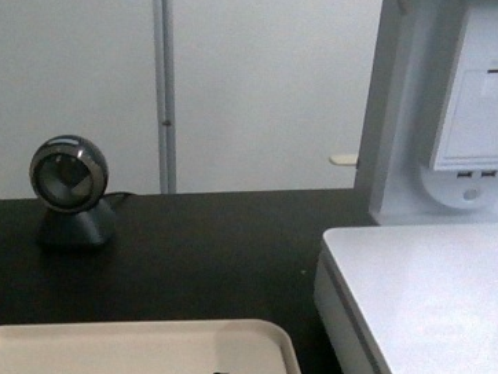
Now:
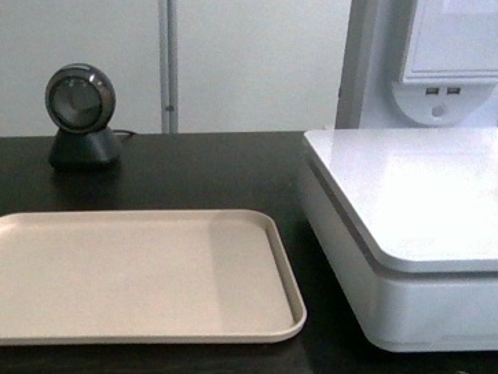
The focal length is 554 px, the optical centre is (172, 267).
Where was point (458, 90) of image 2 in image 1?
[494, 172]
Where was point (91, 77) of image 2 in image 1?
[79, 153]
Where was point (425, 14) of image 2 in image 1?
[461, 98]
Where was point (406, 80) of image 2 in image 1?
[437, 167]
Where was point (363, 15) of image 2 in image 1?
[387, 89]
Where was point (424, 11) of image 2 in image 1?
[460, 95]
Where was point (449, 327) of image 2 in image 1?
out of view
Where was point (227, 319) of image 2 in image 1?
out of view
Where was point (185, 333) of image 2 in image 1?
out of view
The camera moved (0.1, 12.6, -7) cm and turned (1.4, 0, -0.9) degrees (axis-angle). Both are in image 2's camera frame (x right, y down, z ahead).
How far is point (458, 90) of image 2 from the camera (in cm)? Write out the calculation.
Match in image 1: (494, 172)
Lens distortion: small
Without the rotation = (494, 172) rotated by (-1.4, 0, 0.9) degrees = (494, 191)
Disparity in y = 191 - 90 = 101 px
Pixels from centre = 191 - 267 = -76 px
Depth = (focal length · move down - pixels from centre · move ahead) / disparity = (554 · 12.6 - (-76) · (-7)) / 101 = (6980.4 - 532) / 101 = 6448.4 / 101 = 63.8 cm
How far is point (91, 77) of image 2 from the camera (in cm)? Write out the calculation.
Match in image 1: (79, 153)
Lens distortion: small
Without the rotation = (79, 153) rotated by (-1.4, 0, 0.9) degrees = (81, 166)
Disparity in y = 166 - 77 = 89 px
Pixels from centre = 166 - 267 = -101 px
Depth = (focal length · move down - pixels from centre · move ahead) / disparity = (554 · 12.6 - (-101) · (-7)) / 89 = (6980.4 - 707) / 89 = 6273.4 / 89 = 70.5 cm
